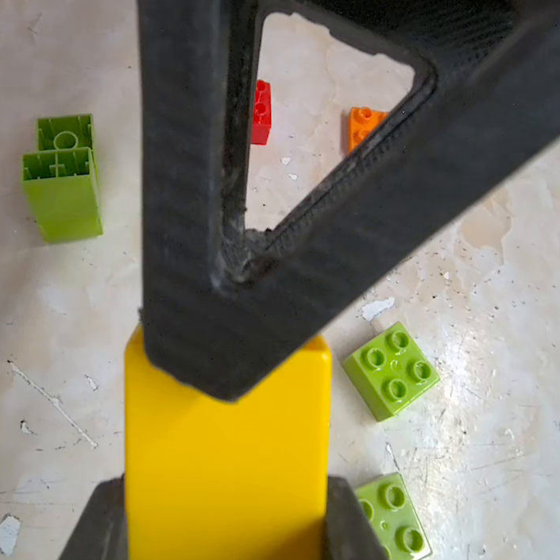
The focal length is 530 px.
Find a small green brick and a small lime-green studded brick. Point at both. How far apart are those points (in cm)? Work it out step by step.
Small green brick: pixel (57, 173), depth ≈ 24.5 cm
Small lime-green studded brick: pixel (391, 514), depth ≈ 22.8 cm
Difference across the image ≈ 20.3 cm
Depth difference = 24.5 − 22.8 = 1.7 cm
Straight-line distance = √(difference across the image² + depth difference²) = √(20.3² + 1.7²) = 20.4 cm
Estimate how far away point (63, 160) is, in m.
0.248
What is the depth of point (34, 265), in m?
0.284
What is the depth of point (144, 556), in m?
0.083
